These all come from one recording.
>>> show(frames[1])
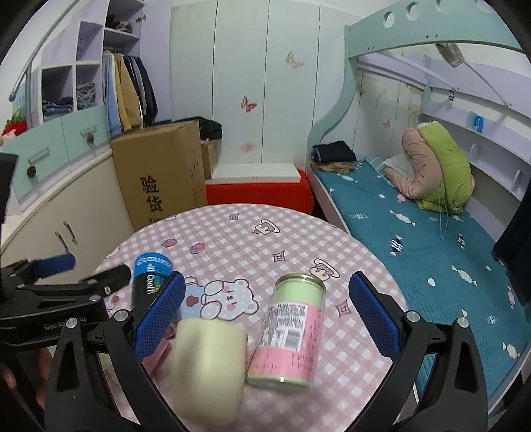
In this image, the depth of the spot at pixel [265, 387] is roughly 0.159 metres.
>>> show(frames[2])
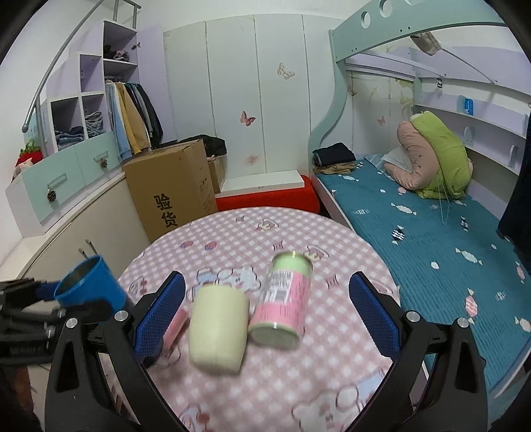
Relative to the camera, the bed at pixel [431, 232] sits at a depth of 0.768 metres.
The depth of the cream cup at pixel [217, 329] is 0.202 metres.
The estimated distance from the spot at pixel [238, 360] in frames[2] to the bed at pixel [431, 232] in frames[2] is 1.039 metres.
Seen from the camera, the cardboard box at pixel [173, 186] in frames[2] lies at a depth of 1.037 metres.
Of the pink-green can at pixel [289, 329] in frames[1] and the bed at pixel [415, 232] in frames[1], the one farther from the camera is the bed.
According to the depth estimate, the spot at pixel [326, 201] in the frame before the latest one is 1.211 metres from the camera.
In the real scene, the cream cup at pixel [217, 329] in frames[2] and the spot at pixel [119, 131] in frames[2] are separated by 1.331 metres, point to point.
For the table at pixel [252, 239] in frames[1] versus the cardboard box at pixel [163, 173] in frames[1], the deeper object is the cardboard box.
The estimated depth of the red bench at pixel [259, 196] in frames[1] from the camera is 1.412 metres.
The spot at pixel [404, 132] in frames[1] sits 1.204 metres from the camera.
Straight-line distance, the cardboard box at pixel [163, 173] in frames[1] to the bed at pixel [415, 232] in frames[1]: 1.324 metres.
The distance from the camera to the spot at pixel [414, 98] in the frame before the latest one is 1.305 metres.
